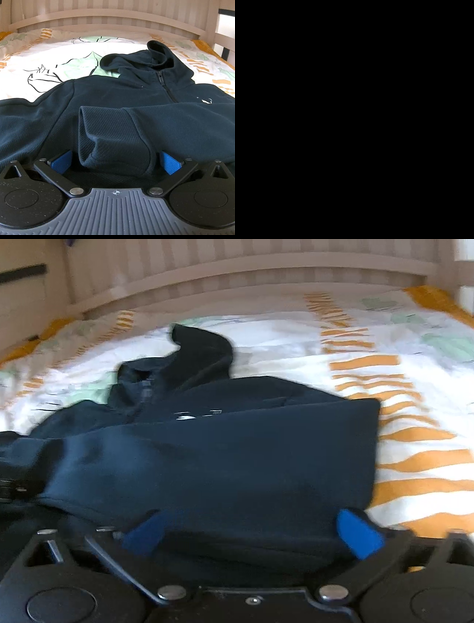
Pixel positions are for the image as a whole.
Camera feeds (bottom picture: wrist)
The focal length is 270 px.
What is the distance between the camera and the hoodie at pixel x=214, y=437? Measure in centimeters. 21.3 cm
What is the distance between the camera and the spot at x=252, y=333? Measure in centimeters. 54.8 cm
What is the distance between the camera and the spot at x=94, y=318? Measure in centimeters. 121.6 cm
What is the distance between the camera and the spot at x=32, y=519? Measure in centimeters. 15.6 cm
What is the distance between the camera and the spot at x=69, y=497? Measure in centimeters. 16.1 cm
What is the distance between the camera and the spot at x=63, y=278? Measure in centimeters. 111.0 cm
